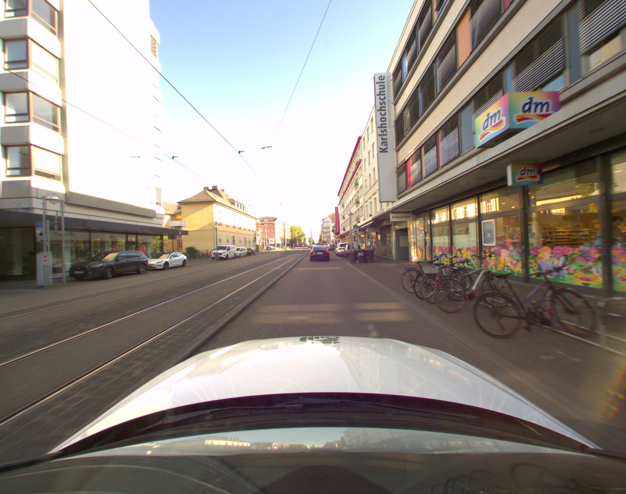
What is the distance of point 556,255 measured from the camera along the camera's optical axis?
6.55 meters

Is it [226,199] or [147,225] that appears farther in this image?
[226,199]

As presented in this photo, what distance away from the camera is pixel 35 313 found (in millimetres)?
6127

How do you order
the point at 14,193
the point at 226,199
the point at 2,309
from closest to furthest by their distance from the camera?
the point at 2,309
the point at 14,193
the point at 226,199

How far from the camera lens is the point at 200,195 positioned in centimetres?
4087

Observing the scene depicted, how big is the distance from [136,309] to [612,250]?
12.1 metres

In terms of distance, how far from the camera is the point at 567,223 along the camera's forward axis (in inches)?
565

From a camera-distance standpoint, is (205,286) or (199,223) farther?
(199,223)

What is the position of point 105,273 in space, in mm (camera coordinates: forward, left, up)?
(14529, 12065, -1522)

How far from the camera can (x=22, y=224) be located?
1365 centimetres

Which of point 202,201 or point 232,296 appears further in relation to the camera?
point 202,201

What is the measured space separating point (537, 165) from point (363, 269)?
9.18 m

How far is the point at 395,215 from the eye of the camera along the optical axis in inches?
639

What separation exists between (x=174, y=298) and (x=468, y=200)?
11.5 m

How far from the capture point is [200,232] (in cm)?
3971

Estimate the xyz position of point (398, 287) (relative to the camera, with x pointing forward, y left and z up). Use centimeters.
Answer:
(818, -287, -133)

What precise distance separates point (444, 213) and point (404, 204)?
2.91 metres

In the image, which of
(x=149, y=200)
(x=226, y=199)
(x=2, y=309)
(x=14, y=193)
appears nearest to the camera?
(x=2, y=309)

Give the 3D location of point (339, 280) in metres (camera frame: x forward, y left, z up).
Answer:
(10.41, -1.14, -1.39)

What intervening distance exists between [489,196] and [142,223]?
27424 millimetres

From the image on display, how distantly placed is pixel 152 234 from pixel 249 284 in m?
21.4

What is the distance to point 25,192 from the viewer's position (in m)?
14.9

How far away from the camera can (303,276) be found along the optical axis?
11.6 metres
